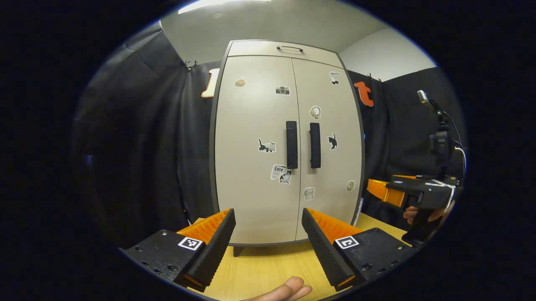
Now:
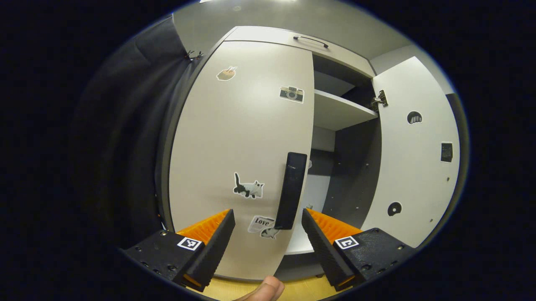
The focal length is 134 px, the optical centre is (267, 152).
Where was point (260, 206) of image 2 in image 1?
[276, 158]
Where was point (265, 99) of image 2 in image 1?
[268, 98]
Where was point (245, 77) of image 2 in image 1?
[252, 84]
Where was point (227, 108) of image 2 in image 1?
[247, 104]
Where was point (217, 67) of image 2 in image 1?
[231, 78]
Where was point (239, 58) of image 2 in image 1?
[244, 70]
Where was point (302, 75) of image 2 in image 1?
[287, 77]
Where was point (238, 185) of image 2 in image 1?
[261, 146]
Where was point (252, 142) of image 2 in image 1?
[265, 121]
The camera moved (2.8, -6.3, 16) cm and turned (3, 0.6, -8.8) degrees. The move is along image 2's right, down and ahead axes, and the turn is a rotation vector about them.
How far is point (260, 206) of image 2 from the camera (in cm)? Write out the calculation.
Same point in image 1: (276, 158)
Lens distortion: too large to triangulate
Depth by eye ≈ 21.1 cm
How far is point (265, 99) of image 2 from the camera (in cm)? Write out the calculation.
Same point in image 1: (268, 98)
Lens distortion: too large to triangulate
Depth by eye ≈ 22.0 cm
